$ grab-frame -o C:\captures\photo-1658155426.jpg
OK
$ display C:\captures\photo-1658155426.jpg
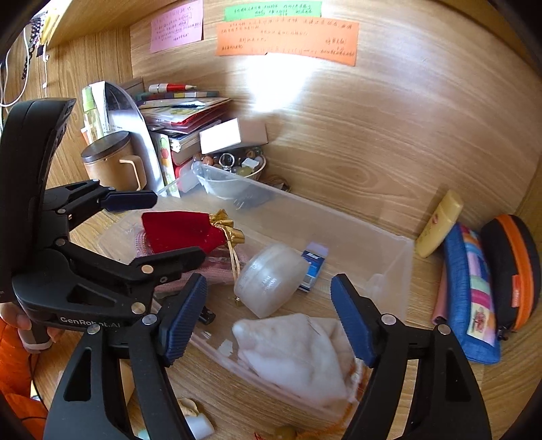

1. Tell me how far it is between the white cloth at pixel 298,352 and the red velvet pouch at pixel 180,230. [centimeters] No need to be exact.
~13 cm.
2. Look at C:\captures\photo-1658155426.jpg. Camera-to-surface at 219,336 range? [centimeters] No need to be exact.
~17 cm.
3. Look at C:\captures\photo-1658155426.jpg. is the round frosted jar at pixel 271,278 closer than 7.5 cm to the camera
No.
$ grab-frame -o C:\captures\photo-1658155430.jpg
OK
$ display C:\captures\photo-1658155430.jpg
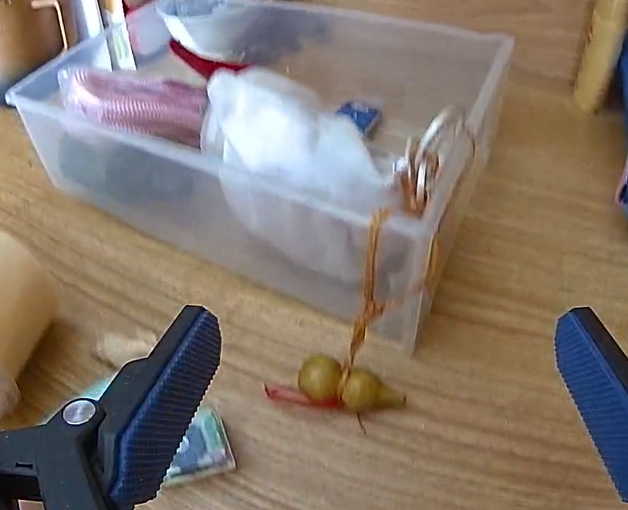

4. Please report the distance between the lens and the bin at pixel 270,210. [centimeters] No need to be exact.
~17 cm.
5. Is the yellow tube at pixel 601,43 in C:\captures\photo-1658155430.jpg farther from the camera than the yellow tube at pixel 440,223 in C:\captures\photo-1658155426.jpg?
Yes.
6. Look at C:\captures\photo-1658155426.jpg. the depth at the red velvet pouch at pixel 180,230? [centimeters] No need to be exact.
~17 cm.
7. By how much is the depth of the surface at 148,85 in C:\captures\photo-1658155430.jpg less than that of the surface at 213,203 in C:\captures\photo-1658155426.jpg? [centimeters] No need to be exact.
6 cm.
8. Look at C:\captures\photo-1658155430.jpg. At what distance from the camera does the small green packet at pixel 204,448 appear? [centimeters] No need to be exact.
~16 cm.
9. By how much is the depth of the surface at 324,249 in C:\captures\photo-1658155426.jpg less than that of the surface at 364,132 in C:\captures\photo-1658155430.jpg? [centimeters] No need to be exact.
6 cm.
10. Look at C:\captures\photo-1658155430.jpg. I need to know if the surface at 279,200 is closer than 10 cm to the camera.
No.
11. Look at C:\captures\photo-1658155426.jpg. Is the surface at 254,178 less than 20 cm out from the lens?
No.
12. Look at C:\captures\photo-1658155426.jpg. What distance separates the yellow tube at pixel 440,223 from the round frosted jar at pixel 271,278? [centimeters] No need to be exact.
~23 cm.
